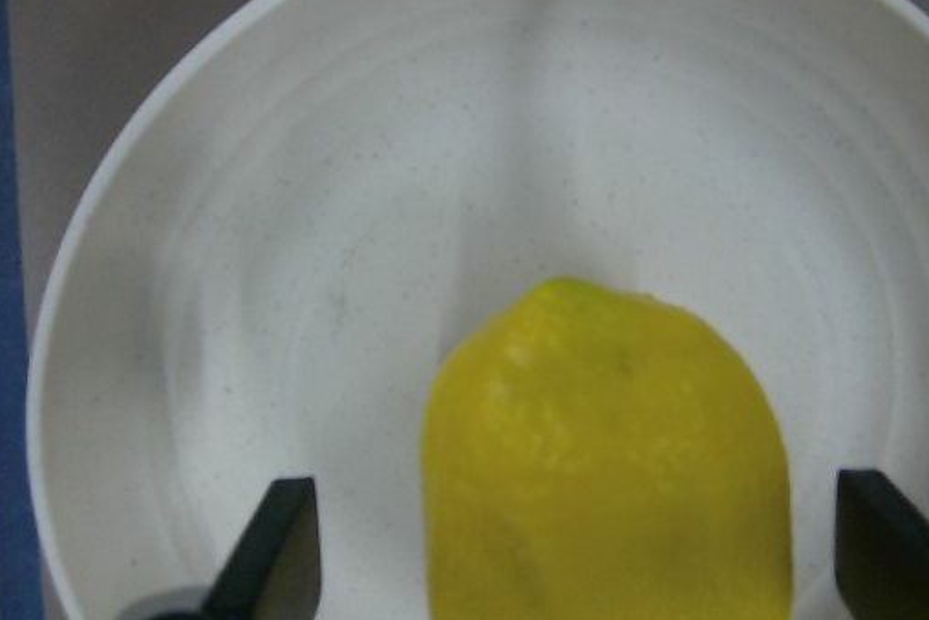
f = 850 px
Question: Is the bowl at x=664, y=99 left or right of the robot hand? Reply in plain English.
Answer: Right for the bowl.

Question: to point at the yellow lemon how must the gripper move in left right and up down
[cm] Reply in plain English.
Answer: The offset is 0.2 centimeters right and 2.1 centimeters up.

Question: How far forward of the tool tip is the bowl, along the tool axis in cm? Reply in plain English.
Answer: It's 1.8 centimeters.

Question: Self-check: in my camera frame, up or down to aim at the bowl? Reply in plain English.
Answer: Head up to aim at the bowl.

